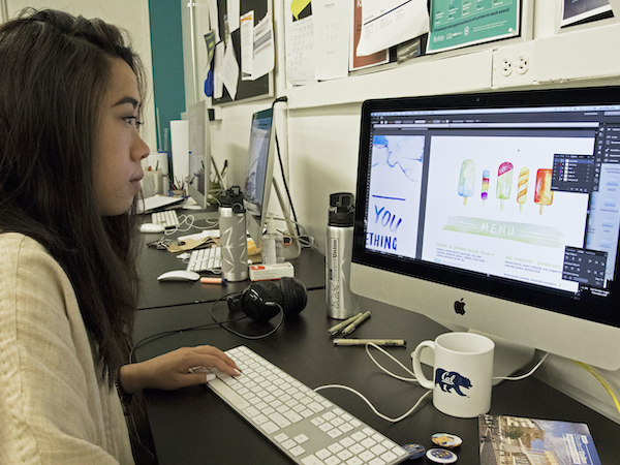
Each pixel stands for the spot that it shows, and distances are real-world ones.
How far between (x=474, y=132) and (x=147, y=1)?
363cm

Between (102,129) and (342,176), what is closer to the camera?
(102,129)

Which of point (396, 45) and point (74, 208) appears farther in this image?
point (396, 45)

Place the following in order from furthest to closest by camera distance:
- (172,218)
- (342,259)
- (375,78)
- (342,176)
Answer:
(172,218), (342,176), (375,78), (342,259)

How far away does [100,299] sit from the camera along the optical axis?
632 mm

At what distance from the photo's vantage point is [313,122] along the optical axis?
1.64 meters

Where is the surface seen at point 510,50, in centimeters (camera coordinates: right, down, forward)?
(35, -32, 83)

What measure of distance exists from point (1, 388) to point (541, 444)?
1.97ft

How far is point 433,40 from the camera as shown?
1035mm

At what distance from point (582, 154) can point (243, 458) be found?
58 cm

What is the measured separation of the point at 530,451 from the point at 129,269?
2.24ft

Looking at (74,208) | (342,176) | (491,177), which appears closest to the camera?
(74,208)

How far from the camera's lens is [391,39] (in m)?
1.15

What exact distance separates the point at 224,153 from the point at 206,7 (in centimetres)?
92

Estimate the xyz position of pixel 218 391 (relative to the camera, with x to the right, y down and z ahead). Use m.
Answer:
(-0.14, 0.24, 0.72)

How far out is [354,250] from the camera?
938 millimetres

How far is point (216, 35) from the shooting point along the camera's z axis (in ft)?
8.89

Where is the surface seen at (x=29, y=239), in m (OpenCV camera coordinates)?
(-0.31, 0.01, 0.52)

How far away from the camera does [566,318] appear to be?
64 centimetres

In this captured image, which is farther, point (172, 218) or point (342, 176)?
point (172, 218)

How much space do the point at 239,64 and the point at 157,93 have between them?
154 centimetres

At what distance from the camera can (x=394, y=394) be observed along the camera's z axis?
0.71 meters

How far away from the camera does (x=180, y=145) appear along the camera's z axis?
9.23 feet
